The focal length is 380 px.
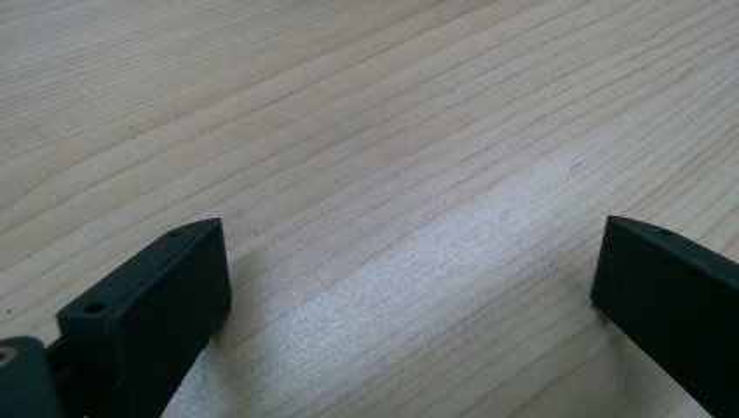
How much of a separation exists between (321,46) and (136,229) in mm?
116

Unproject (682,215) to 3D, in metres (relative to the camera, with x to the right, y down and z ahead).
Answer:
(0.118, 0.002, 0.142)

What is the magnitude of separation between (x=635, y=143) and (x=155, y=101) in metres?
0.21

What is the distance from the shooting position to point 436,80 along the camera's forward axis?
0.566ft

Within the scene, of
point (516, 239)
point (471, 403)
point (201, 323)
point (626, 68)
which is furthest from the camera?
point (626, 68)

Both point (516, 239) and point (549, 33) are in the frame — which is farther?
point (549, 33)

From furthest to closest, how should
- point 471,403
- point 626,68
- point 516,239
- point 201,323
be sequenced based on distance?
1. point 626,68
2. point 516,239
3. point 471,403
4. point 201,323

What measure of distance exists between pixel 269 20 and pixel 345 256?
0.13 m

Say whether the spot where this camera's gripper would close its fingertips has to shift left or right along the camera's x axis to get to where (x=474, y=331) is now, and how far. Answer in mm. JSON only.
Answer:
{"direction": "right", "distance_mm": 25}

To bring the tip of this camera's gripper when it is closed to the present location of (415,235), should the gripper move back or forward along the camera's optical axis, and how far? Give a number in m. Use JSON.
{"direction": "forward", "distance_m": 0.027}

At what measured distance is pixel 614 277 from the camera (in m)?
0.09

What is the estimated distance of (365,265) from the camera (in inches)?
5.36

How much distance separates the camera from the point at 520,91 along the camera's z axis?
169 millimetres

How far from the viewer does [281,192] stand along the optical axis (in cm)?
14.9

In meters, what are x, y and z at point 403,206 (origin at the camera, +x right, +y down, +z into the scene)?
(0.013, -0.001, 0.146)

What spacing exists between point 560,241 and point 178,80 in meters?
0.18

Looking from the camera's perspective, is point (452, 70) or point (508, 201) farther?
point (452, 70)

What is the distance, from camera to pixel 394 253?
138mm

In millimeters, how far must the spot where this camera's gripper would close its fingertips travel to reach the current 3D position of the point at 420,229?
30

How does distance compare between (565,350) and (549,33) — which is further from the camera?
(549,33)

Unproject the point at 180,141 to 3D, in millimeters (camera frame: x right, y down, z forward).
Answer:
(-81, -29, 161)

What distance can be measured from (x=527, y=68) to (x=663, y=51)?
0.218ft

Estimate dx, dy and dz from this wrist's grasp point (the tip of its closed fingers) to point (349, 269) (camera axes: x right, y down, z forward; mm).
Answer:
(-17, 14, 22)

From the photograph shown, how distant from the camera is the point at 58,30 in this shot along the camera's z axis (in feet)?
0.64

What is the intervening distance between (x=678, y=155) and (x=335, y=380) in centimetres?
16.0

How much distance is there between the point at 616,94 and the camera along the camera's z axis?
0.17 m

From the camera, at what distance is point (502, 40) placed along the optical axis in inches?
7.17
